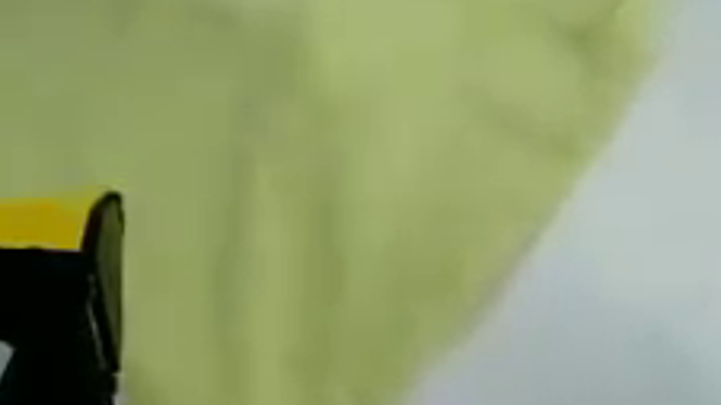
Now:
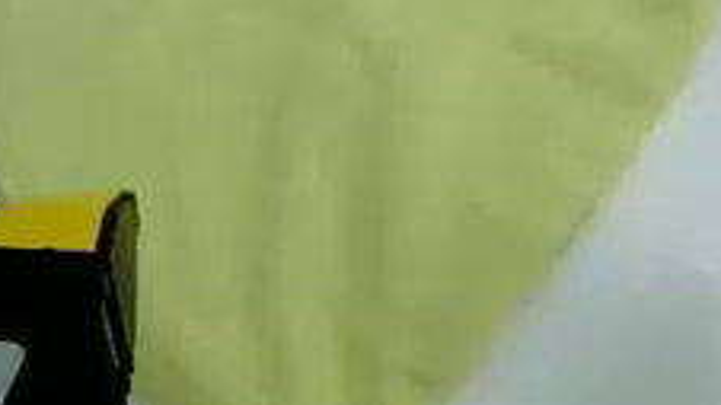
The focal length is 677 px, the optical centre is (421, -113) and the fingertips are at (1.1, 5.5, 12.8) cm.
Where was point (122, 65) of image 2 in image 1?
[95, 109]
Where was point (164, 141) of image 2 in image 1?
[133, 178]
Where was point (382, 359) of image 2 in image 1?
[330, 383]
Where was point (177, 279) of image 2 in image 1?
[145, 303]
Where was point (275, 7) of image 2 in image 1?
[238, 62]
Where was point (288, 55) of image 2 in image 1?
[248, 106]
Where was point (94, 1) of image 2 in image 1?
[68, 50]
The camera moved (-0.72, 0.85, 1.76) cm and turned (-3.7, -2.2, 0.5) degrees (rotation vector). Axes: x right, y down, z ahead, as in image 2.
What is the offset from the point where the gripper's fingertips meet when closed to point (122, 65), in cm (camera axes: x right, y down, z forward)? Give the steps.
In image 1: (95, 109)
Lens distortion: too large to triangulate
Estimated depth ≈ 20.0 cm
Right of the camera ≈ -9.7 cm
Down from the camera ≈ 5.8 cm
Offset = (right, down, depth) − fingertips = (-9.7, 5.8, 20.0) − (1.1, 5.5, 12.8) = (-10.8, 0.3, 7.2) cm
Is that point where the fingertips would close? no
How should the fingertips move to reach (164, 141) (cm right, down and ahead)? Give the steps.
In image 1: (133, 178)
Lens distortion: too large to triangulate
Estimated depth ≈ 17.6 cm
Right of the camera ≈ -7.4 cm
Down from the camera ≈ 7.4 cm
Offset = (right, down, depth) − fingertips = (-7.4, 7.4, 17.6) − (1.1, 5.5, 12.8) = (-8.5, 1.9, 4.8) cm
Is that point where the fingertips would close? no
